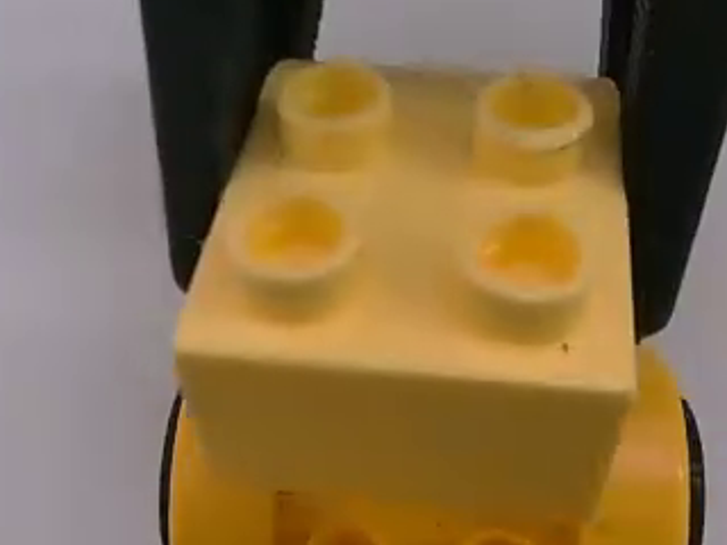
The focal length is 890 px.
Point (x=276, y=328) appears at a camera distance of 2.7 in.
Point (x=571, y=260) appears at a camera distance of 2.7 in.
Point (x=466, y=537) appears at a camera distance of 3.7 in.
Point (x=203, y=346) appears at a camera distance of 2.7 in.
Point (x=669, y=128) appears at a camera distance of 2.8 in.
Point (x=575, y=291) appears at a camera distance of 2.6 in.
